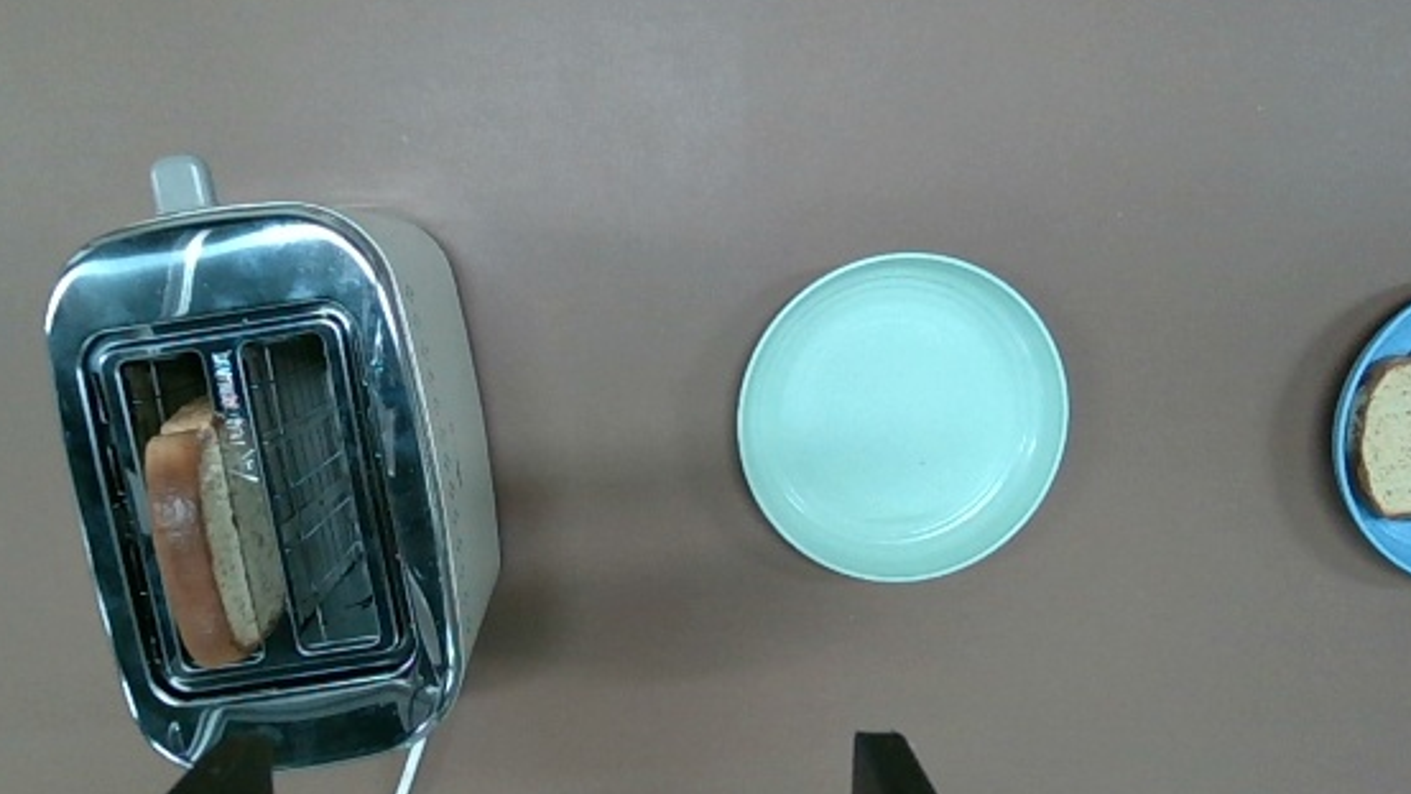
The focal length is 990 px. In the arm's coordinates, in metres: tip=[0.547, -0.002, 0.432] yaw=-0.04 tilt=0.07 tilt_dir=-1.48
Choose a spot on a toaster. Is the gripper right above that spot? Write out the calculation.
Toaster: pixel (310, 325)
Going straight down, the gripper lands at: (604, 367)
Error right in the image ~ -0.119 m
Error up in the image ~ 0.047 m
Image right, in the arm's axes = (cos(yaw), sin(yaw)) = (cos(-0.04), sin(-0.04)) = (0.999, -0.040)
Image up, in the arm's axes = (-sin(yaw), cos(yaw)) = (0.040, 0.999)
Move = error right * image right + error up * image up = -0.119 * (0.999, -0.040) + 0.047 * (0.040, 0.999) = (-0.117, 0.052) m
New position = tip + move = (0.547, -0.002) + (-0.117, 0.052) = (0.430, 0.050) m
Length of the move = sqrt((-0.117)**2 + 0.052**2) = 0.128 m
Lined up (within 0.02 m)? 0.128 >= 0.02, so no
